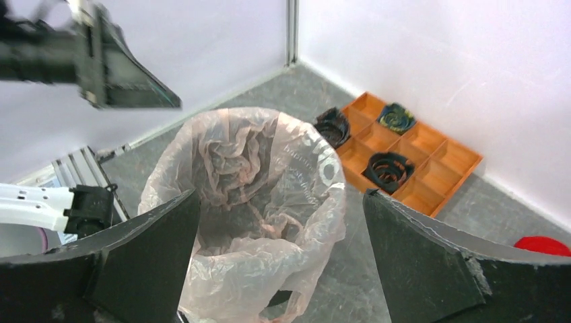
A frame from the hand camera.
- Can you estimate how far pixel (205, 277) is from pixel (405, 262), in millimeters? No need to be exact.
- 239 mm.
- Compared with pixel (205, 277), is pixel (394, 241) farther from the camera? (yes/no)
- No.
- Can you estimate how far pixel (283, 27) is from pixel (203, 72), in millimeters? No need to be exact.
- 316 mm.
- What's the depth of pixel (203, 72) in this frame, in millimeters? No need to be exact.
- 884 mm.
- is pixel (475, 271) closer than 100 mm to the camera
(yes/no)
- Yes.
